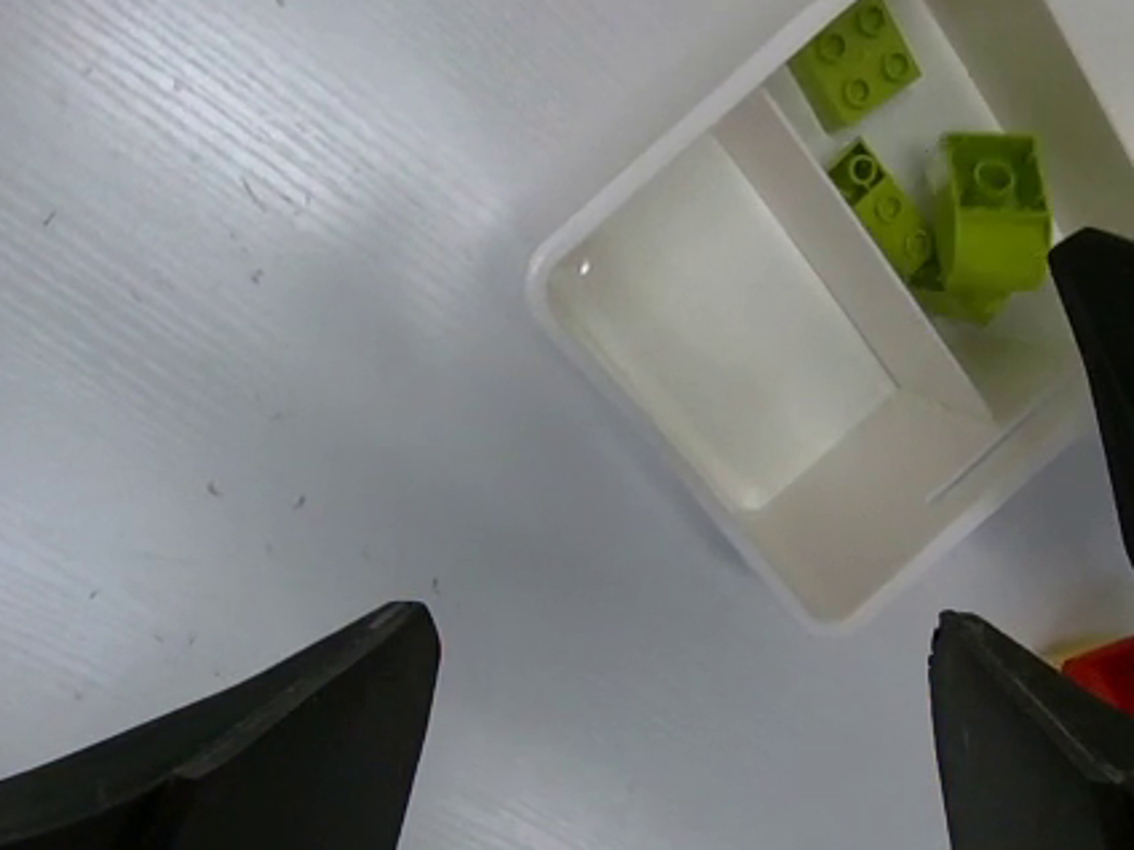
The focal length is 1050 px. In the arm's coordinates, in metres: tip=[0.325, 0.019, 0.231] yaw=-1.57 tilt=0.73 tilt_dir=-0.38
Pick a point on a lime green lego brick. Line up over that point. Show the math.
Lime green lego brick: at (857, 62)
Where the gripper would land: (485, 431)
Offset right in the image ≈ 0.119 m
Offset up in the image ≈ 0.120 m
Image right, in the arm's axes = (cos(yaw), sin(yaw)) = (cos(-1.57), sin(-1.57)) = (0.001, -1.000)
Image up, in the arm's axes = (-sin(yaw), cos(yaw)) = (1.000, 0.001)
Move = offset right * image right + offset up * image up = 0.119 * (0.001, -1.000) + 0.120 * (1.000, 0.001) = (0.120, -0.119) m
New position = tip + move = (0.325, 0.019) + (0.120, -0.119) = (0.445, -0.100) m
Length of the move = sqrt(0.120^2 + (-0.119)^2) = 0.169 m
Already lined up (within 0.02 m)? 0.169 >= 0.02, so no
